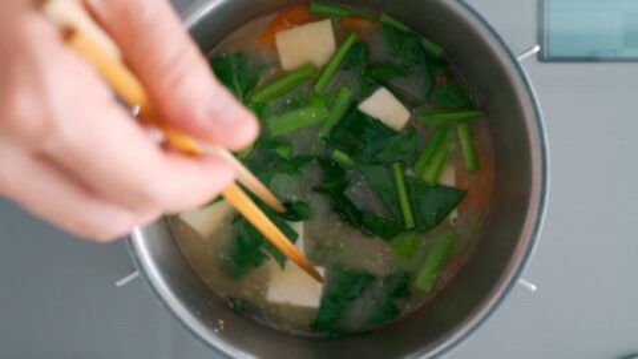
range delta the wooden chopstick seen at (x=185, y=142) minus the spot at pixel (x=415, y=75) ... -215 mm.
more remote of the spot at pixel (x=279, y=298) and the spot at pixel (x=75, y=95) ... The spot at pixel (x=279, y=298).
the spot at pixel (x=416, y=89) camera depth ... 726 mm.
